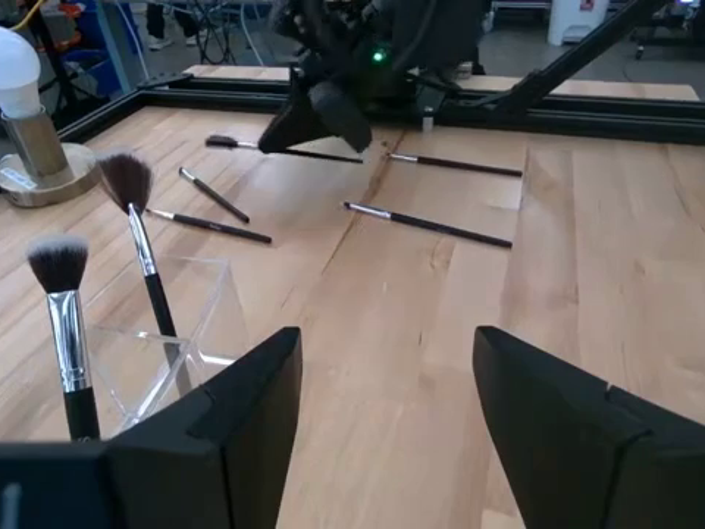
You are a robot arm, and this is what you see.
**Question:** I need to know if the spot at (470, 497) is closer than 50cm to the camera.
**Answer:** yes

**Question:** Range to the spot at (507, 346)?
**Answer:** Looking through the camera, the spot at (507, 346) is about 9.1cm away.

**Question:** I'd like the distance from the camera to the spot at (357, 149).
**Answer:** The estimated depth of the spot at (357, 149) from the camera is 37.1cm.

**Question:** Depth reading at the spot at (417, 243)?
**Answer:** The spot at (417, 243) sits 39.0cm from the camera.

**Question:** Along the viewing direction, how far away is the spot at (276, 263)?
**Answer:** The spot at (276, 263) appears at a camera distance of 38.0cm.

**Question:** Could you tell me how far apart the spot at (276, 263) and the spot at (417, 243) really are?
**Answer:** The distance of the spot at (276, 263) from the spot at (417, 243) is about 11.5cm.

